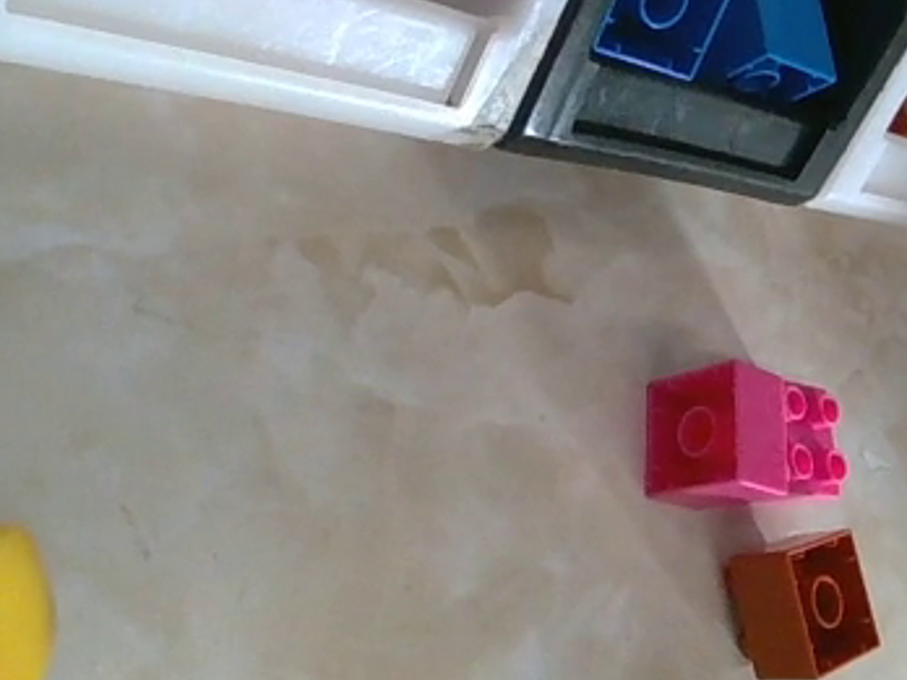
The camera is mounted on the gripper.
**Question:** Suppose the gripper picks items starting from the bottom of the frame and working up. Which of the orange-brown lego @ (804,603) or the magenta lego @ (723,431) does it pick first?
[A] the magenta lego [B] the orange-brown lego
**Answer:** B

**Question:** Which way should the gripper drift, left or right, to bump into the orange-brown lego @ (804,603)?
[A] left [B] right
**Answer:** B

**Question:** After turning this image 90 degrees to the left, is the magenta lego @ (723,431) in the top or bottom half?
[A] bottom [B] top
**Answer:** B

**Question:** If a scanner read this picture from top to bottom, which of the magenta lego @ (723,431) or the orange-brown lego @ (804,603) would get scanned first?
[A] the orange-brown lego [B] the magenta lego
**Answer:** B

